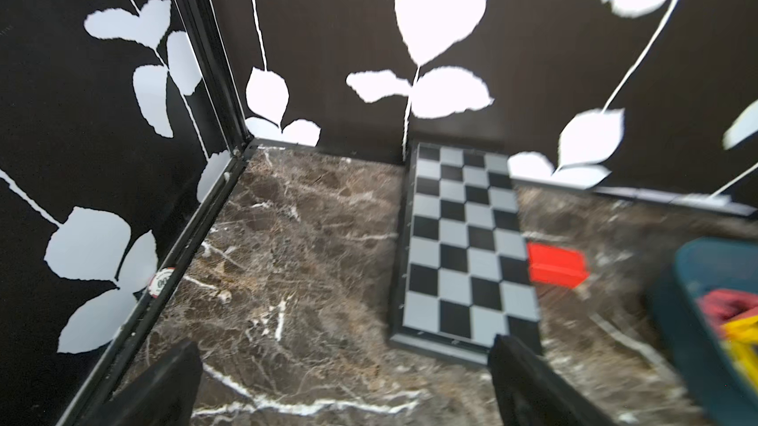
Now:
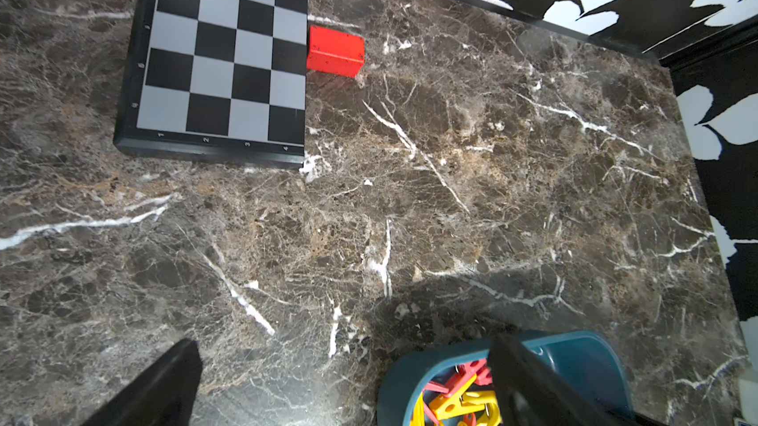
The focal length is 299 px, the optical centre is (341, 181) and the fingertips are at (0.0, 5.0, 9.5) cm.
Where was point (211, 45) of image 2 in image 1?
[451, 260]
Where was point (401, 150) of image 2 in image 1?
[659, 381]
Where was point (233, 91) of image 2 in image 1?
[472, 299]
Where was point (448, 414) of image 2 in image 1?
out of view
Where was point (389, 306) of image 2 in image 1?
out of view
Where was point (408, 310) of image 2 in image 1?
out of view
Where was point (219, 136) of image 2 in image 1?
[465, 339]
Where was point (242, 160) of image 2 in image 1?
[482, 365]
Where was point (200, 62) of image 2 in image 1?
[444, 274]
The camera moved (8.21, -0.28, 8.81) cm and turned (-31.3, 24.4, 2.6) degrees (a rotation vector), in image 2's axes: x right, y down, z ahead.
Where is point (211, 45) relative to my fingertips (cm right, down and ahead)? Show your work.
Match in image 1: (451, 260)
Lens distortion: small
Without the rotation = (451, 260) rotated by (31.3, -24.4, -2.6) degrees = (316, 88)
Disparity in x = 316 − 211 = 105 px
Pixels from centre = 316 − 341 = -25 px
Depth = (focal length × move right − pixels from centre × move ahead) ÷ disparity = (299 × 8.21 − (-25) × 8.81) ÷ 105 = (2454.79 − (-220.25)) ÷ 105 = 2675.04 ÷ 105 = 25.5 cm
Right of the camera ≈ -11.0 cm
Down from the camera ≈ -10.8 cm
Offset = (right, down, depth) − fingertips = (-11.0, -10.8, 25.5) − (0.0, 5.0, 9.5) = (-11.0, -15.8, 16.0) cm
Between the fingers? no
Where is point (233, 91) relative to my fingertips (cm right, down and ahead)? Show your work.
Match in image 1: (472, 299)
Lens distortion: small
Without the rotation = (472, 299) rotated by (31.3, -24.4, -2.6) degrees = (332, 122)
Disparity in x = 332 − 233 = 99 px
Pixels from centre = 332 − 341 = -9 px
Depth = (focal length × move right − pixels from centre × move ahead) ÷ disparity = (299 × 8.21 − (-9) × 8.81) ÷ 99 = (2454.79 − (-79.29)) ÷ 99 = 2534.08 ÷ 99 = 25.6 cm
Right of the camera ≈ -9.2 cm
Down from the camera ≈ -7.2 cm
Offset = (right, down, depth) − fingertips = (-9.2, -7.2, 25.6) − (0.0, 5.0, 9.5) = (-9.2, -12.2, 16.1) cm
Between the fingers? no
